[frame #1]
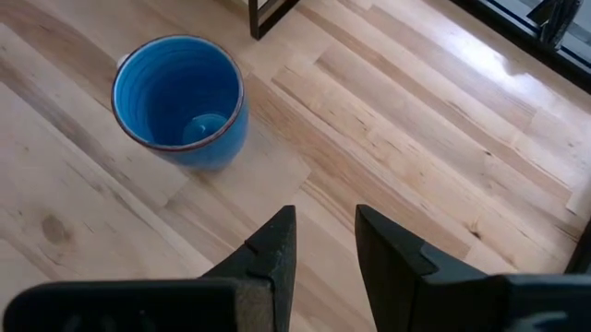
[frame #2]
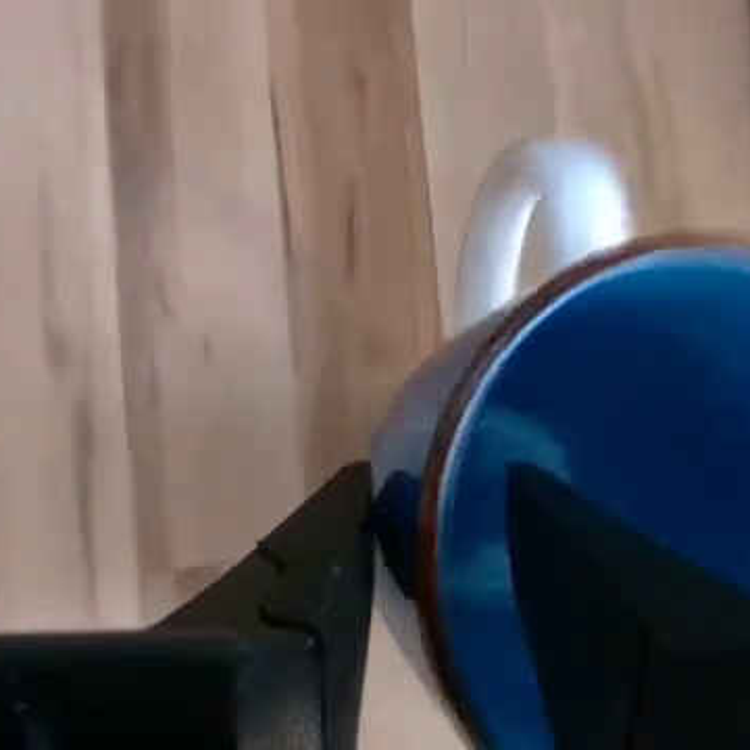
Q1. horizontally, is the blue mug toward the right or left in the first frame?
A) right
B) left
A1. B

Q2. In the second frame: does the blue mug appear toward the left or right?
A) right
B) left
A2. A

